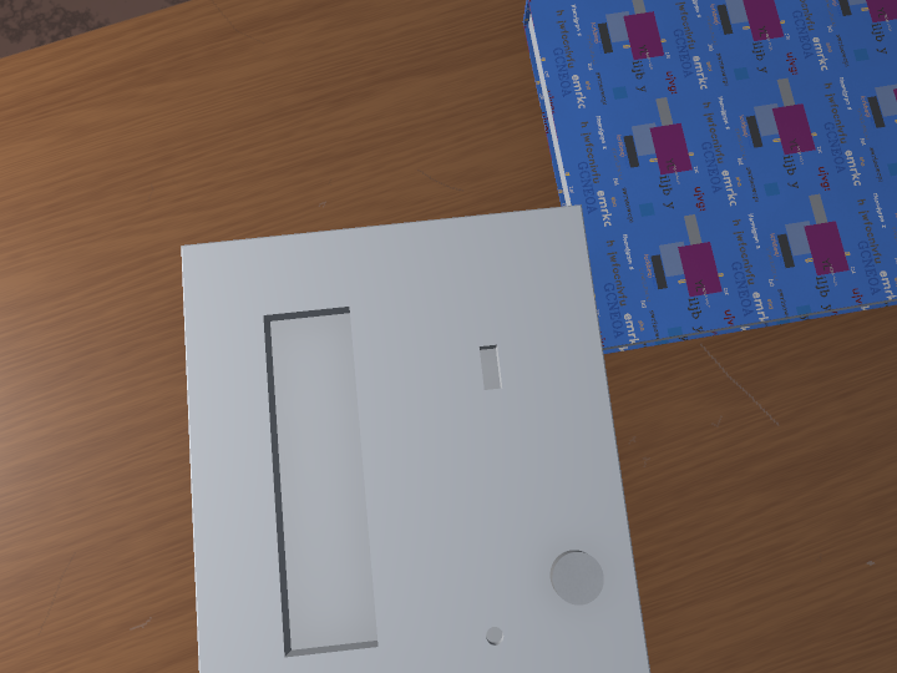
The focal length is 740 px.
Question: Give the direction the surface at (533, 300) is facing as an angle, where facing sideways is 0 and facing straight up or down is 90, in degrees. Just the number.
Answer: 90

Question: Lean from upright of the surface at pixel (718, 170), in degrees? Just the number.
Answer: 90

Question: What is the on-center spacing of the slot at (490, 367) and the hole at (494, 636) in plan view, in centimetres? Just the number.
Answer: 9

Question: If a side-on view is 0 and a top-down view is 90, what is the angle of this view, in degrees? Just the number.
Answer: 79

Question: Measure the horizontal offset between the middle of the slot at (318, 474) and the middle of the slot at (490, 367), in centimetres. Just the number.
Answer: 7

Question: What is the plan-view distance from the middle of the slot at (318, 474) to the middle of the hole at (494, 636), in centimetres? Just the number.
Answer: 8

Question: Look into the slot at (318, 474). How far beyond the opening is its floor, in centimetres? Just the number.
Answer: 1

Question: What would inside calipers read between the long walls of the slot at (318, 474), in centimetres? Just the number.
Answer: 3

